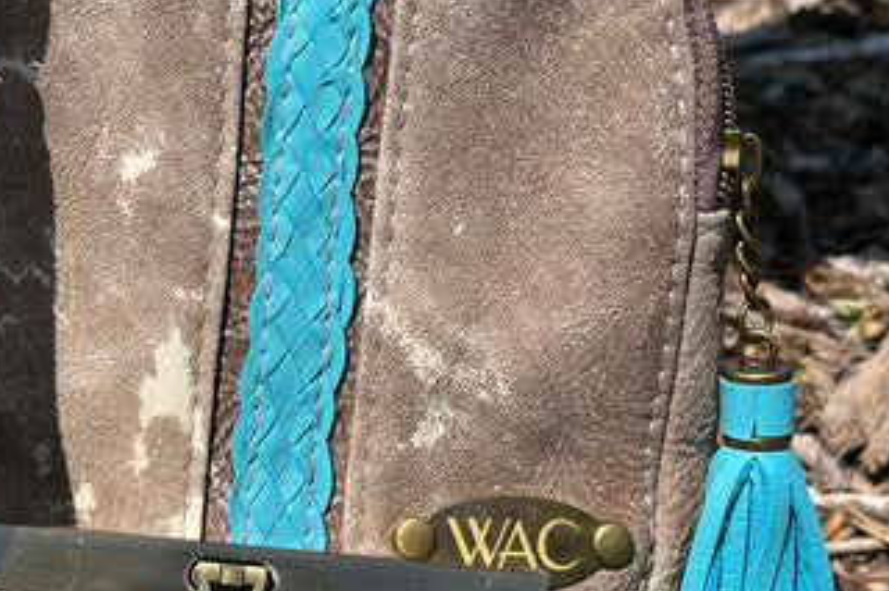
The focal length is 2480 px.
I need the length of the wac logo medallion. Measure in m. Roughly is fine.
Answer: About 0.05 m, I think.
